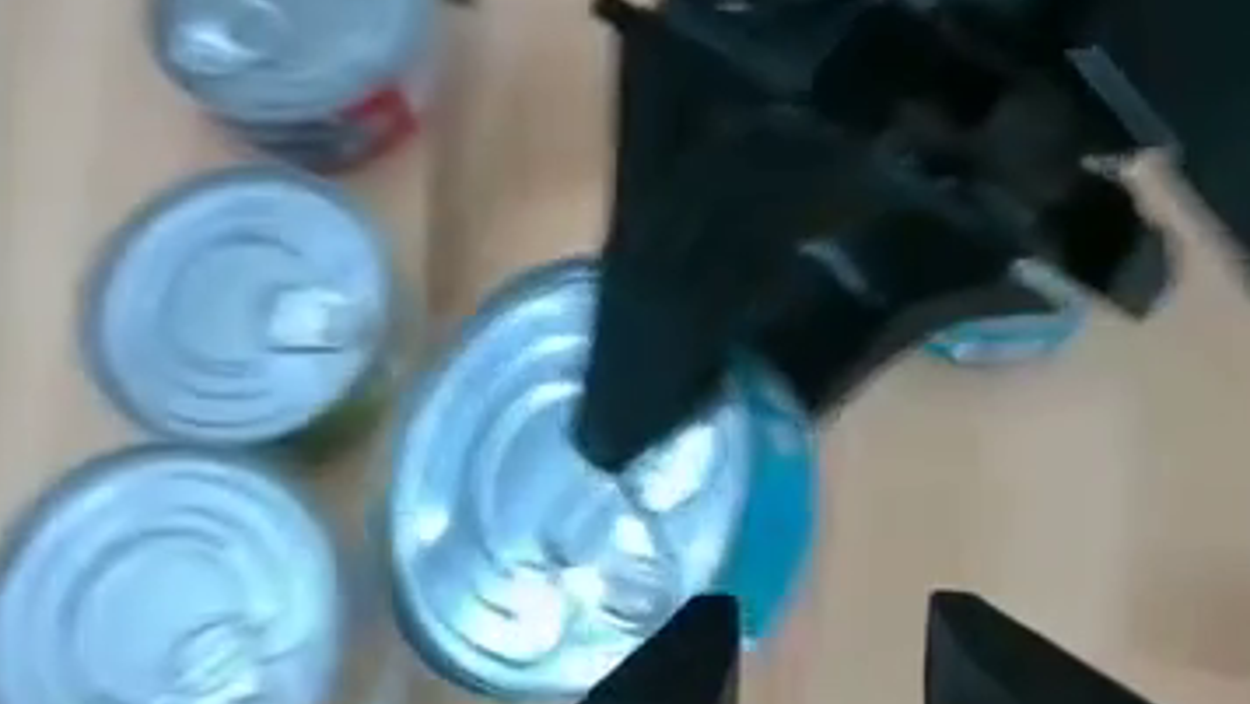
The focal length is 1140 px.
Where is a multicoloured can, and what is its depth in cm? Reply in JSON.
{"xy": [246, 281], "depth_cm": 31.2}
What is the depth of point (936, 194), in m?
0.205
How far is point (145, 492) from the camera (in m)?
0.264
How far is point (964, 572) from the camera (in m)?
0.364
